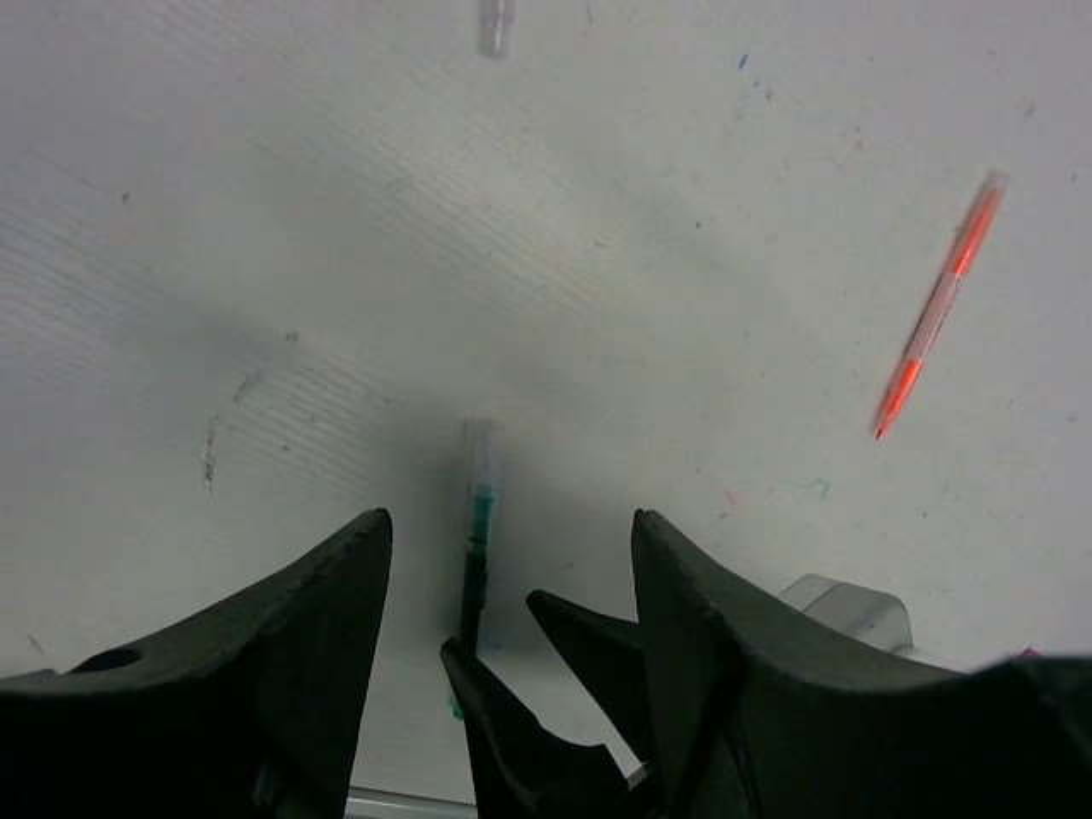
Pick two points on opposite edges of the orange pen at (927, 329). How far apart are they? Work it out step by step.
Physical size ~ 14.9 cm
Edges: (878, 439), (1000, 172)
Size in pixels = sqrt((1000 - 878)**2 + (439 - 172)**2) = 294 px
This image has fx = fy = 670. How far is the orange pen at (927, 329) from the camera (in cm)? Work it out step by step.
Distance = focal length * physical size / size in pixels = 670 * 14.9 / 294 = 34.0 cm
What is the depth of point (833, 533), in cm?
37.4
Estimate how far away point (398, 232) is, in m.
0.227
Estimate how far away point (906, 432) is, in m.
0.371
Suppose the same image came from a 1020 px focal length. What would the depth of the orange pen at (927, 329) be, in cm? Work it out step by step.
Distance = focal length * physical size / size in pixels = 1020 * 14.9 / 294 = 51.7 cm
